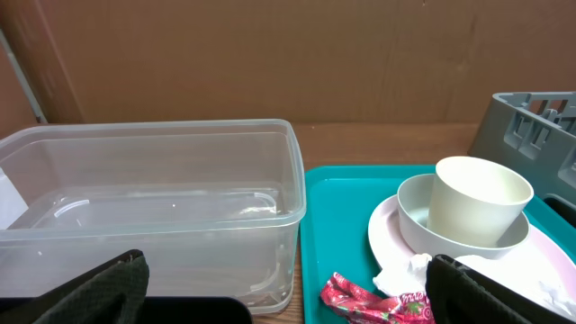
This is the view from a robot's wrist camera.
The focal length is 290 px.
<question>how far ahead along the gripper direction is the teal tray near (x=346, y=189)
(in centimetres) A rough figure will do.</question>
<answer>28 centimetres</answer>
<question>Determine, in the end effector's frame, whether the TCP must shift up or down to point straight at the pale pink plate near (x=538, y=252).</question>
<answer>down</answer>
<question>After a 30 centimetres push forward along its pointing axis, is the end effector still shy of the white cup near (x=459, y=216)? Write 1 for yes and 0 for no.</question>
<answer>0</answer>
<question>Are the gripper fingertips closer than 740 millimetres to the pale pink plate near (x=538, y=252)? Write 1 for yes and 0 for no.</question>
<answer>1</answer>
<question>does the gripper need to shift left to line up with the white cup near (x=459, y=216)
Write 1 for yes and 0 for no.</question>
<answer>0</answer>
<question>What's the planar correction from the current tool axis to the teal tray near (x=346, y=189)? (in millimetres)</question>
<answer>81 millimetres right / 140 millimetres down</answer>
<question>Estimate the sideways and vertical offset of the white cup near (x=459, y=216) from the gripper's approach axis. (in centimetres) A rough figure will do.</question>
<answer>15 centimetres right / 8 centimetres down</answer>
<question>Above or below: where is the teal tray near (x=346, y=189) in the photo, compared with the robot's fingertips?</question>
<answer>above</answer>
